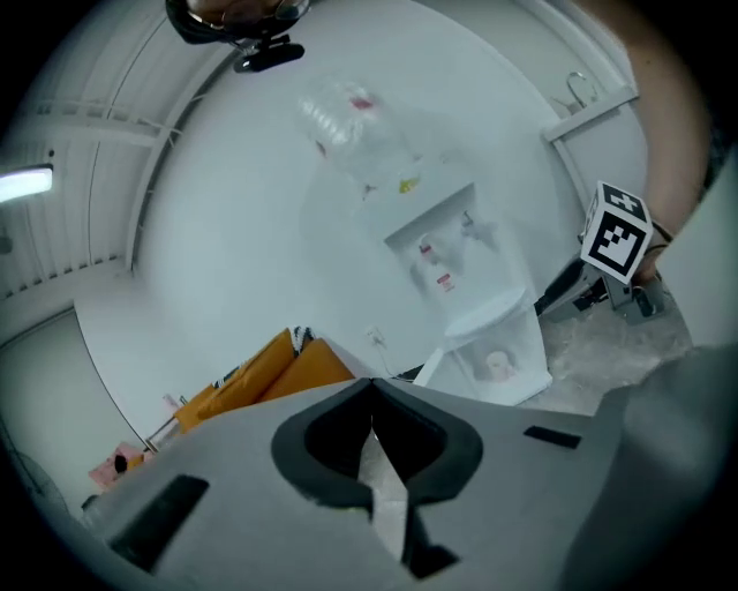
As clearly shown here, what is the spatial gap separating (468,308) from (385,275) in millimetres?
426

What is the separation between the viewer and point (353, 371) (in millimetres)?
993

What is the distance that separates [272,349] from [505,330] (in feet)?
2.93

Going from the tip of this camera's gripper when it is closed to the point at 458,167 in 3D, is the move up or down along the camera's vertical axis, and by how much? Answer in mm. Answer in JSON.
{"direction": "up", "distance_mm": 330}

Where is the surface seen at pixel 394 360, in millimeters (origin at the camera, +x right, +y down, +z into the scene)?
(138, 365, 917)

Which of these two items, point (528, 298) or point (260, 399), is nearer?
point (528, 298)

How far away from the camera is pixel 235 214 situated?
2.680ft

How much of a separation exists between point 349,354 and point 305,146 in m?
1.12

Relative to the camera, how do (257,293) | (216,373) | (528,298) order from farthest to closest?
(216,373) > (257,293) > (528,298)

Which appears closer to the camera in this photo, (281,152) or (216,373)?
(281,152)

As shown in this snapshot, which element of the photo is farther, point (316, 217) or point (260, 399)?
point (316, 217)

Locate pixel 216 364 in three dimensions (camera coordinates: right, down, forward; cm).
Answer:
(-148.1, 67.2, 128.4)

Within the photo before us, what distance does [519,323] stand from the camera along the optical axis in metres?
0.42

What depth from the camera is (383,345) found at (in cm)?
89.9

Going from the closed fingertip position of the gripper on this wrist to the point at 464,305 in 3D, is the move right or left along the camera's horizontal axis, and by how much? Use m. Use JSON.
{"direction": "right", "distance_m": 0.239}

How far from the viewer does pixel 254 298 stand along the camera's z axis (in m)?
0.95

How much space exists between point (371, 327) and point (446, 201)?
673 millimetres

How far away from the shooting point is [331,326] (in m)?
0.92

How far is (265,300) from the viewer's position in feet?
3.10

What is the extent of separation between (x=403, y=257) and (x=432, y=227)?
0.10 m

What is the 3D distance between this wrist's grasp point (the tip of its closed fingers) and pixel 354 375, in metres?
1.00

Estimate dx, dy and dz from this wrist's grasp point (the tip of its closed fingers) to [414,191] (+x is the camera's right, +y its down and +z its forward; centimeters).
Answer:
(8.8, -27.7, 22.7)

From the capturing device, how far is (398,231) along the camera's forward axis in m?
0.38

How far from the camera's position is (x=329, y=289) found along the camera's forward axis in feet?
2.80

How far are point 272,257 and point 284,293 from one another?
20.5 cm

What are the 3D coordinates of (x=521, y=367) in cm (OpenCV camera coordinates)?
(56.7, 27.4, 49.8)

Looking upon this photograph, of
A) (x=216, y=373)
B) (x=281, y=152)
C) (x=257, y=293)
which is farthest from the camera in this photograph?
(x=216, y=373)
